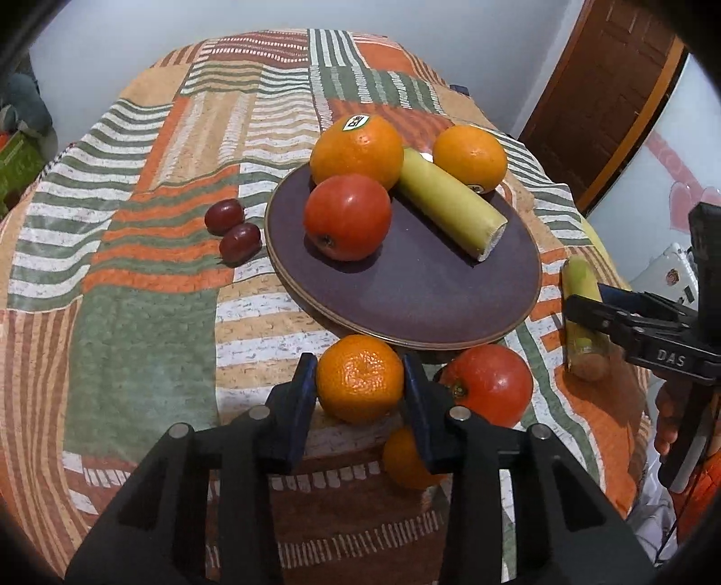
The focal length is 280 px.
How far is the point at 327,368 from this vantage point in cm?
10.3

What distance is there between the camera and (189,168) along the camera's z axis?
7.70 inches

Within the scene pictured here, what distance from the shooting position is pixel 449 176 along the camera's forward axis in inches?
7.20

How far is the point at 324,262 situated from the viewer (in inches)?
6.24

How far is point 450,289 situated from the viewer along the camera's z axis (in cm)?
16.5

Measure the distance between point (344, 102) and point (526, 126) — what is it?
81.65 inches

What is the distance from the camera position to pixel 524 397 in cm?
10.0

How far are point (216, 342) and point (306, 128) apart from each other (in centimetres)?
22.5

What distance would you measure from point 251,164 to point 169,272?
109 mm

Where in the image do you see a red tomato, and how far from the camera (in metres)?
(347, 217), 0.133 metres

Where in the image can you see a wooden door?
[622,90]

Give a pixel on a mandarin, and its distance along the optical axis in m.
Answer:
(359, 383), 0.099 m

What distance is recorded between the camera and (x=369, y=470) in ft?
0.340

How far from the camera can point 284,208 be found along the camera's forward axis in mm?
170

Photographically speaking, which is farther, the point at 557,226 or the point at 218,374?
the point at 557,226

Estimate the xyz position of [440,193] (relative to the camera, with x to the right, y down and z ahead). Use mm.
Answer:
(54, -66, 175)

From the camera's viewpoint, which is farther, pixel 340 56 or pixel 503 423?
pixel 340 56

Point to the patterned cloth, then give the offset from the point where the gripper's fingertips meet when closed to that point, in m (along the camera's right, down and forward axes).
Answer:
[148, 315], offset (-0.118, -0.021, -0.010)

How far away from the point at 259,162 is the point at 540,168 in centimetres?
42.2

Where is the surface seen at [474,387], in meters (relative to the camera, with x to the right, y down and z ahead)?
(0.047, 0.040, 0.103)

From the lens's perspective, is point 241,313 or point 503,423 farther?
point 241,313

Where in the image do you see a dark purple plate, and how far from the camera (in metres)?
(405, 297), 0.156 metres
